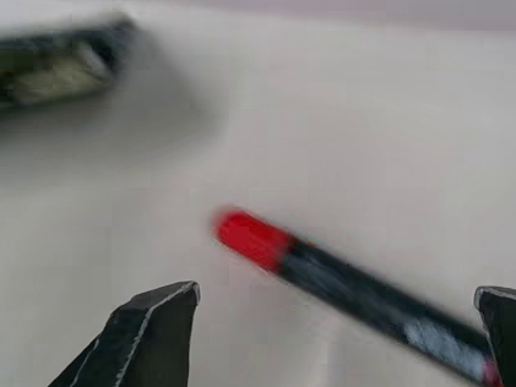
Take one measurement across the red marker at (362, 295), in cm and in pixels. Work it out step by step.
Real size ~ 1.7 cm
Endpoints: (351, 316), (373, 277)
Apparent size = sqrt((373 - 351)**2 + (316 - 277)**2) = 45 px
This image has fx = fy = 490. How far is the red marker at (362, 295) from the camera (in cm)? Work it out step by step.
Depth = focal length * real size / apparent size = 490 * 1.7 / 45 = 18.5 cm
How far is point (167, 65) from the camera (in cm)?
27.7
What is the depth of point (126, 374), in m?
0.064
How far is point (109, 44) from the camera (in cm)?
23.2
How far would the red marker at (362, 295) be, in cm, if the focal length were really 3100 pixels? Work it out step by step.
Depth = focal length * real size / apparent size = 3100 * 1.7 / 45 = 117.1 cm
